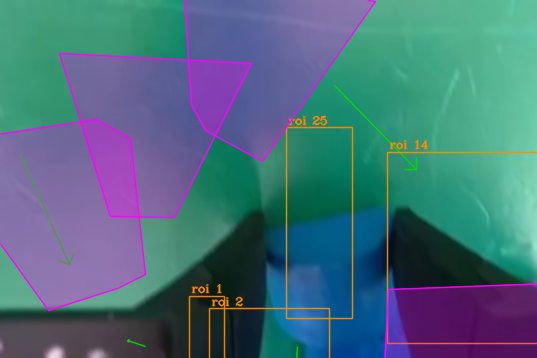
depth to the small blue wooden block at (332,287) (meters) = 0.10
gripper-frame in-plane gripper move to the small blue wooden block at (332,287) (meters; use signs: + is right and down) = [0.00, 0.01]
